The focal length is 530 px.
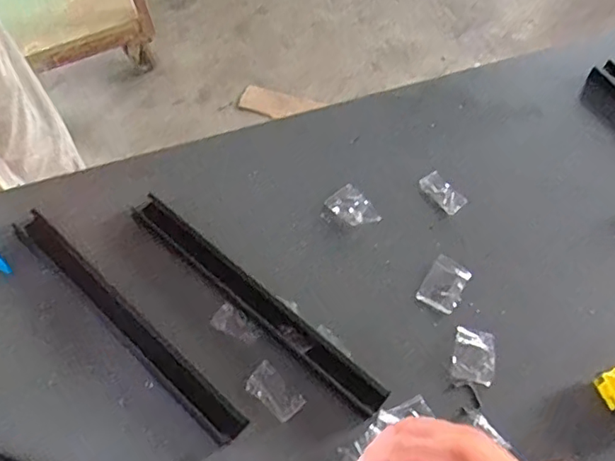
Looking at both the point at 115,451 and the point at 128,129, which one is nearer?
the point at 115,451

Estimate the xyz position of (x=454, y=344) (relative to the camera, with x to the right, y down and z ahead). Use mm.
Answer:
(176, 137, 636)

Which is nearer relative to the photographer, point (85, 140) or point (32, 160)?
point (32, 160)

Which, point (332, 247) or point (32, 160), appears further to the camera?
point (32, 160)

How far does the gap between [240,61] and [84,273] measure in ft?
4.878

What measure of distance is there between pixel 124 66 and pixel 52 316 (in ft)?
4.531

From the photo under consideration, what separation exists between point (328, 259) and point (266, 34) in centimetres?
153.4

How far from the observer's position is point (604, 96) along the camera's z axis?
2.828ft

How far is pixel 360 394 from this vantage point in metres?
0.586

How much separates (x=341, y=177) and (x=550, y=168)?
1.041 ft

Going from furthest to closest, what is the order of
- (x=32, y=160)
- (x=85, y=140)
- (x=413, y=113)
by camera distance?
(x=85, y=140) → (x=32, y=160) → (x=413, y=113)

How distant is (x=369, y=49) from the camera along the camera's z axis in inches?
83.25

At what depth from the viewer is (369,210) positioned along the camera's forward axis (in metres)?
0.722

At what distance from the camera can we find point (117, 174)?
750 millimetres

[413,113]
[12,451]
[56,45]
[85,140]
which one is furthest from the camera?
[85,140]

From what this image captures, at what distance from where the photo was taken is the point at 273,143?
0.756 meters

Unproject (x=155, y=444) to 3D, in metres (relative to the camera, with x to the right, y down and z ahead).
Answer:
(-0.164, 0.230, 0.571)

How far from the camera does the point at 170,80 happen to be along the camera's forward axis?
1849 millimetres

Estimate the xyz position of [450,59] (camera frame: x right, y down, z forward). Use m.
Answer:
(0.579, -0.695, 2.151)

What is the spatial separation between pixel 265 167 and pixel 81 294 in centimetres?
29.2

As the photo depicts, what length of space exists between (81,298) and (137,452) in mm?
199

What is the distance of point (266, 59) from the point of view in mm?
1997

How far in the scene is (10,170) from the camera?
118.3 centimetres
